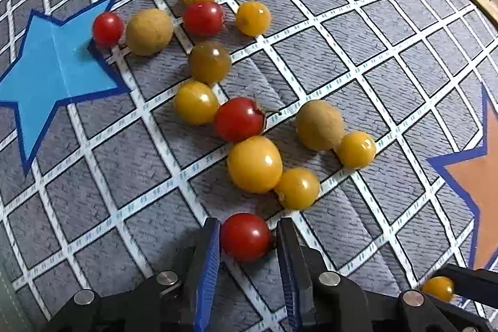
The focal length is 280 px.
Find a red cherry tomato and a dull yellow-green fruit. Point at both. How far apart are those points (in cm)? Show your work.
Red cherry tomato: pixel (245, 234), depth ≈ 11.2 cm
Dull yellow-green fruit: pixel (319, 122), depth ≈ 12.1 cm
Gap in the image plane ≈ 5.8 cm
Depth gap = 12.1 - 11.2 = 0.9 cm
Total distance = √(gap in the image plane² + depth gap²) = √(5.8² + 0.9²) = 5.9 cm
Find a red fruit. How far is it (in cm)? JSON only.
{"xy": [202, 17], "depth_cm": 13.5}
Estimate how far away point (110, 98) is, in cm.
13.9
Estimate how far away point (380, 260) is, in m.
0.13
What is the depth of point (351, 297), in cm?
6.7
